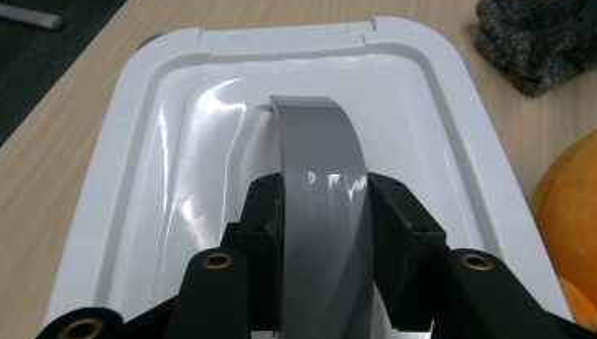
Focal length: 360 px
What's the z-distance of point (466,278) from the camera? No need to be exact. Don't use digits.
Seven centimetres

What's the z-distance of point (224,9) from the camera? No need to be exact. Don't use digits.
Forty-two centimetres

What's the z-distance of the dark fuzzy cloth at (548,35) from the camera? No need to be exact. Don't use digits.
Thirty centimetres

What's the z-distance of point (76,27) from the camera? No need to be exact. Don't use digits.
One hundred fifty-four centimetres

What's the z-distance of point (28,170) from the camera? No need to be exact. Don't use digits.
Thirty-two centimetres

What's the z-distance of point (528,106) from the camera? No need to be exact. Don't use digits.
Thirty-two centimetres

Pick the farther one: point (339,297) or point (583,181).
Point (583,181)

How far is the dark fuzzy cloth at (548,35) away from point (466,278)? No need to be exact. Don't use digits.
Thirty-two centimetres

